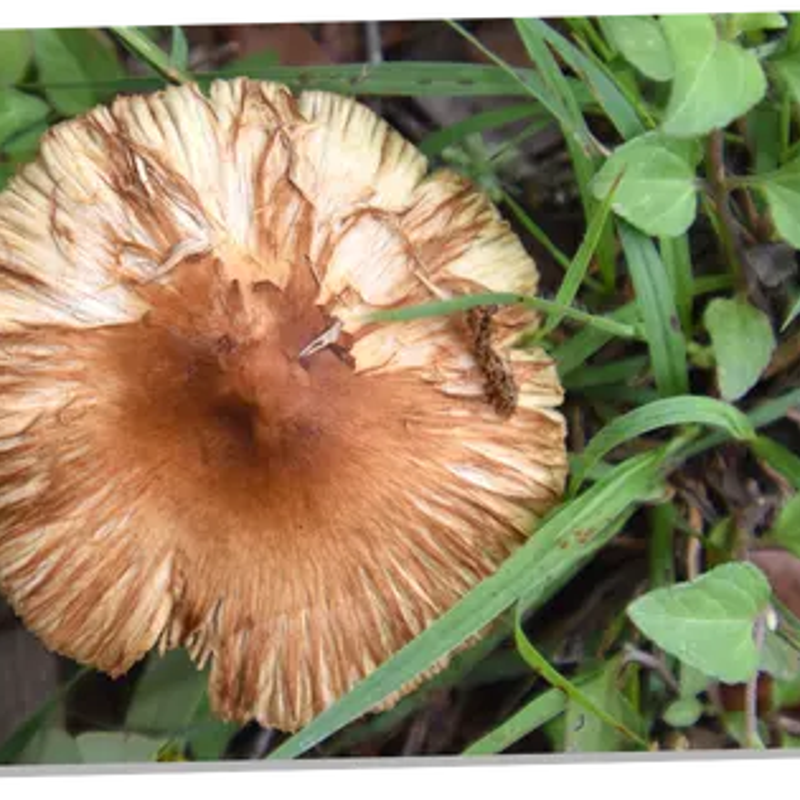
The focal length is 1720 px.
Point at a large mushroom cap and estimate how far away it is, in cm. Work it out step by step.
Pixel: (240, 394)
Edge pixels: (16, 181), (458, 598)
Apparent span = √((458 − 16)² + (598 − 181)²) = 608 px
True span ≈ 6.7 cm
Distance from the camera = focal length × true span ÷ apparent span = 1720 × 6.7 ÷ 608 = 19.0 cm
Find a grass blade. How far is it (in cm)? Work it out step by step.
Pixel: (499, 593)
Edge pixels: (270, 755), (666, 455)
Apparent span = √((666 − 270)² + (755 − 455)²) = 497 px
True span ≈ 5.7 cm
Distance from the camera = focal length × true span ÷ apparent span = 1720 × 5.7 ÷ 497 = 19.7 cm
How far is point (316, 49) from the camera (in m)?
0.206
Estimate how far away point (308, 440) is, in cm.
18.8
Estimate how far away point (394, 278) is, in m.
0.189
